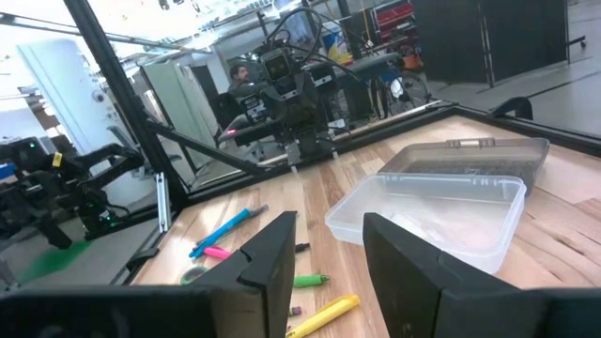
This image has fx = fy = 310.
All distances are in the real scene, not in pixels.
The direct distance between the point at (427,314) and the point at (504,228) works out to 280mm.
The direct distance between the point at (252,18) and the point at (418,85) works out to 2474mm.
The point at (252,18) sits 4301mm from the camera.
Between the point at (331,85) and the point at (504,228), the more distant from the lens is the point at (331,85).
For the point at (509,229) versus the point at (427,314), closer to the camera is the point at (427,314).
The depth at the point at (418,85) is 3789mm.
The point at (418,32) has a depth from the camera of 4553mm.
